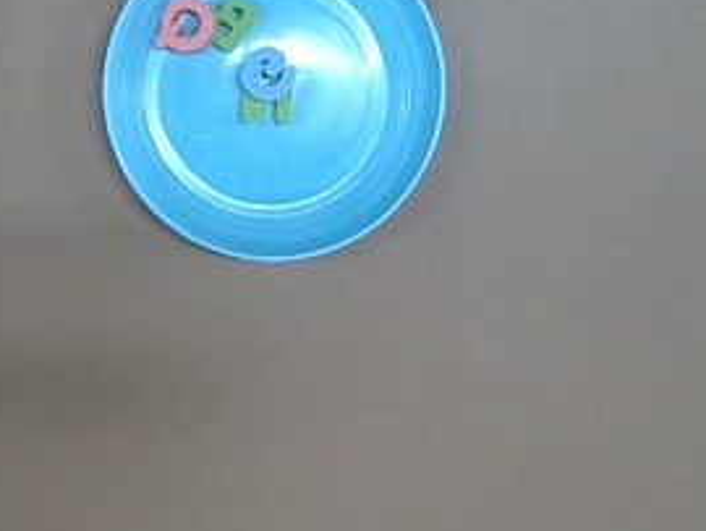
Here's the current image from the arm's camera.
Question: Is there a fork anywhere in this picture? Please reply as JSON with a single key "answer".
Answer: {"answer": "no"}

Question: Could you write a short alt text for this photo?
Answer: A few colourful letter-shaped pieces lie on a round blue plate.

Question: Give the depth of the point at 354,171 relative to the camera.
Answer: Looks like 605 mm.

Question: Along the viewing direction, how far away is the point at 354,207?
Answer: Its depth is about 602 mm.

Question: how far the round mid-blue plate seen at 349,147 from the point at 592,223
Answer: Close to 155 mm.

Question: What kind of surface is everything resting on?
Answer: It all rests on a plain, greyish-brown flat surface.

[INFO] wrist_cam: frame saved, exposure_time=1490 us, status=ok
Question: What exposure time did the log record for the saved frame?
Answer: 1490 us

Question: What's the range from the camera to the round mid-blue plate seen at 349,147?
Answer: The camera is 605 mm from the round mid-blue plate seen at 349,147.

